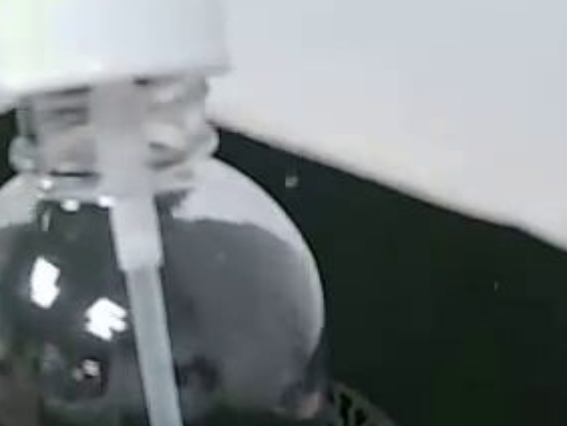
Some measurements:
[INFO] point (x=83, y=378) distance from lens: 94 mm
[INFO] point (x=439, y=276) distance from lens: 409 mm
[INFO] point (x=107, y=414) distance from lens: 95 mm
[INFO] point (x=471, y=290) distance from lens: 402 mm
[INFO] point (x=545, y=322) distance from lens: 383 mm
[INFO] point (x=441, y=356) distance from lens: 360 mm
